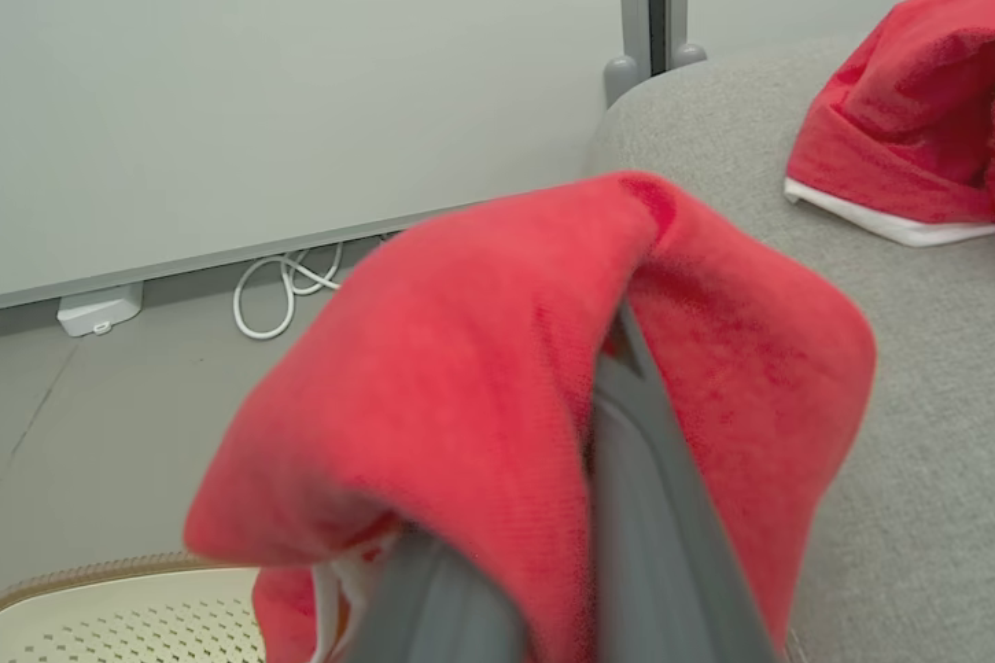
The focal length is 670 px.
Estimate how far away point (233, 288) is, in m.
0.890
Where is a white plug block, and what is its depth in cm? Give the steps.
Pixel: (95, 312)
Opposite edges: (60, 320), (141, 303)
Size in pixels = sqrt((141 - 60)**2 + (320 - 303)**2) = 83 px
True size ~ 9.9 cm
Distance = focal length * true size / size in pixels = 670 * 9.9 / 83 = 79.9 cm
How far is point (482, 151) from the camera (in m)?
0.799
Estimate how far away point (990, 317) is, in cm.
25.4
